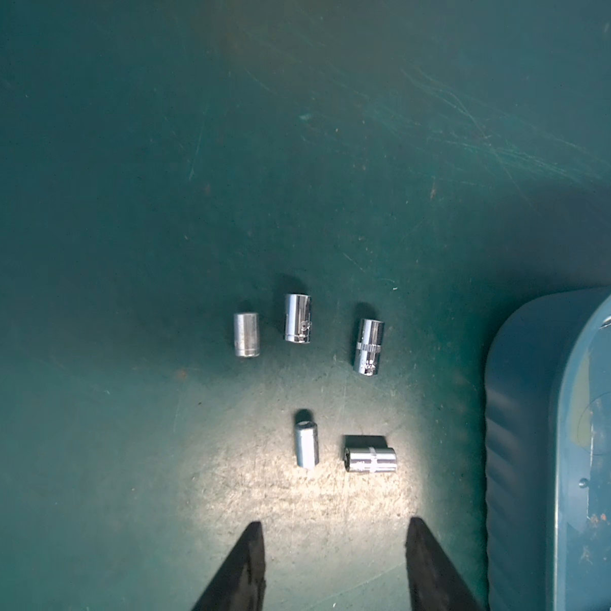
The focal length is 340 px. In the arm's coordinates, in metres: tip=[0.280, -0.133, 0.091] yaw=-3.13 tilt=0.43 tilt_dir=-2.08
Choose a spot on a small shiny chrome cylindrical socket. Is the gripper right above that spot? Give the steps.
Small shiny chrome cylindrical socket: pixel (298, 302)
Where the gripper would land: (303, 408)
Gap right in the image ≈ -0.003 m
Gap up in the image ≈ 0.050 m
Image right, in the arm's axes = (cos(yaw), sin(yaw)) = (cos(-3.13), sin(-3.13)) = (-1.000, -0.012)
Image up, in the arm's axes = (-sin(yaw), cos(yaw)) = (0.012, -1.000)
Move = gap right * image right + gap up * image up = -0.003 * (-1.000, -0.012) + 0.050 * (0.012, -1.000) = (0.004, -0.050) m
Goal = tip + move = (0.280, -0.133) + (0.004, -0.050) = (0.284, -0.183) m
Length of the move = sqrt(0.004^2 + (-0.050)^2) = 0.050 m
Lined up (within 0.02 m)? 0.050 >= 0.02, so no
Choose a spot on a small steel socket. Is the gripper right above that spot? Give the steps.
Small steel socket: pixel (244, 321)
Where the gripper would land: (303, 408)
Gap right in the image ≈ -0.027 m
Gap up in the image ≈ 0.042 m
Image right, in the arm's axes = (cos(yaw), sin(yaw)) = (cos(-3.13), sin(-3.13)) = (-1.000, -0.012)
Image up, in the arm's axes = (-sin(yaw), cos(yaw)) = (0.012, -1.000)
Move = gap right * image right + gap up * image up = -0.027 * (-1.000, -0.012) + 0.042 * (0.012, -1.000) = (0.028, -0.042) m
Goal = tip + move = (0.280, -0.133) + (0.028, -0.042) = (0.308, -0.175) m
Length of the move = sqrt(0.028^2 + (-0.042)^2) = 0.050 m
Lined up (within 0.02 m)? 0.050 >= 0.02, so no
